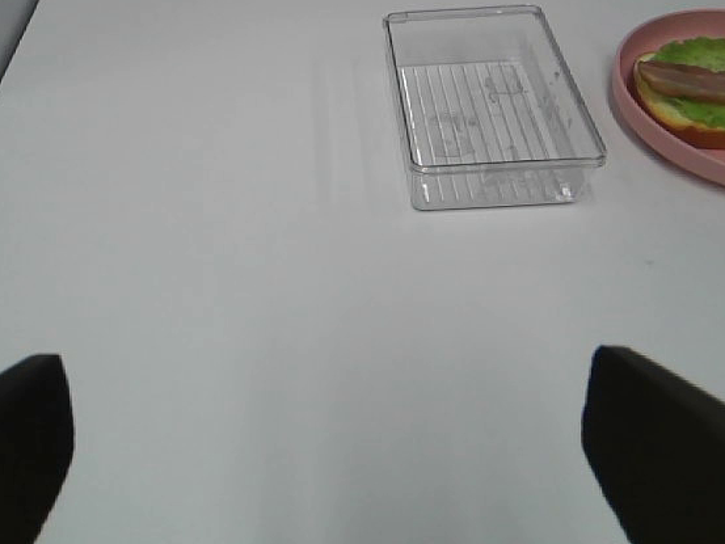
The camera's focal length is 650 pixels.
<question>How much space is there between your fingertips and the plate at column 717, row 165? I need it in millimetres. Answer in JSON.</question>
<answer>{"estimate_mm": 443}</answer>
